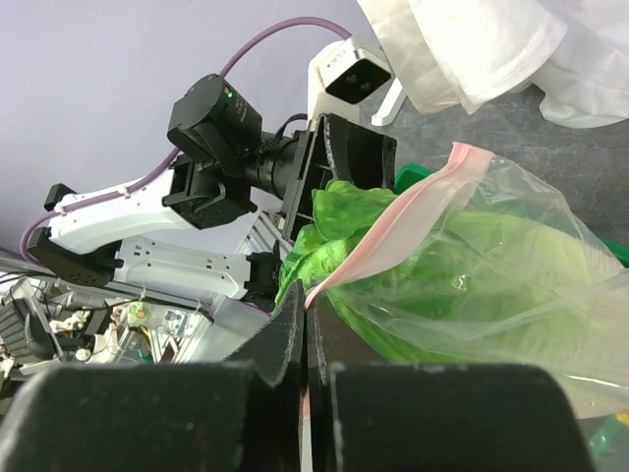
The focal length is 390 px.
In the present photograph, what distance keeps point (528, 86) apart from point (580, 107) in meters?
0.10

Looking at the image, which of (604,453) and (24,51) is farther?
(24,51)

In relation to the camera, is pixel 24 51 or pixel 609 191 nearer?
pixel 609 191

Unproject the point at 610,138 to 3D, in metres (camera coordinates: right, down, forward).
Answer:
(0.337, -0.111, 0.429)

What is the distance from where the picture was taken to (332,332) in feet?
0.31

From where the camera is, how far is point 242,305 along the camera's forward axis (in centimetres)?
89.3

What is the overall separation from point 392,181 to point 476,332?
18.4cm

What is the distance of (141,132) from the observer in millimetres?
753

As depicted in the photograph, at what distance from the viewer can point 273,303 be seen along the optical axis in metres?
0.64

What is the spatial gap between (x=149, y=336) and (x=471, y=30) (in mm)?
1271

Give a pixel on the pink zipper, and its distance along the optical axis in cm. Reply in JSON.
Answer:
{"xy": [393, 231], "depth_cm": 14.6}

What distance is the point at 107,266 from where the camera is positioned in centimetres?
52.8

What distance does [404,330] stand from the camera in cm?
15.5

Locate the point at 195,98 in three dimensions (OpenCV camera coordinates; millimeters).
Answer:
(-98, -115, 320)

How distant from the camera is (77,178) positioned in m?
0.74

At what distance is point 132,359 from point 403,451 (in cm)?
156.6

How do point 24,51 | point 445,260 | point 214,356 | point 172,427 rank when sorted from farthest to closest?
point 214,356, point 24,51, point 445,260, point 172,427

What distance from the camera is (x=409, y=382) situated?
0.03 metres
